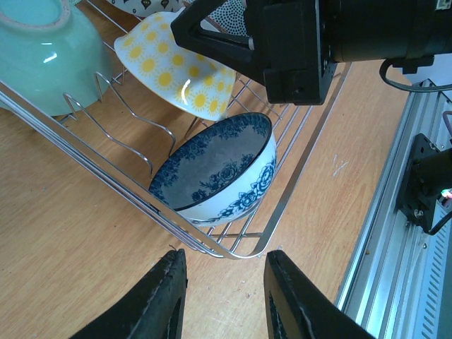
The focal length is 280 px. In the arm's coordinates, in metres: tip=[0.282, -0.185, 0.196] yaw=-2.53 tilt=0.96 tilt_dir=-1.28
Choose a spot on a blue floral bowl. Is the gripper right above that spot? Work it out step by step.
Blue floral bowl: at (219, 177)
Where the gripper would land: (140, 283)
Error right in the image: about 0.056 m
Error up in the image: about 0.097 m
Image right, in the arm's axes = (cos(yaw), sin(yaw)) = (cos(-2.53), sin(-2.53)) = (-0.819, -0.574)
Image up, in the arm's axes = (-sin(yaw), cos(yaw)) = (0.574, -0.819)
Move = error right * image right + error up * image up = 0.056 * (-0.819, -0.574) + 0.097 * (0.574, -0.819) = (0.010, -0.112) m
Target = tip + move = (0.282, -0.185) + (0.010, -0.112) = (0.292, -0.297) m
Length of the move = sqrt(0.010^2 + (-0.112)^2) = 0.112 m
Lined up (within 0.02 m)? 0.112 >= 0.02, so no
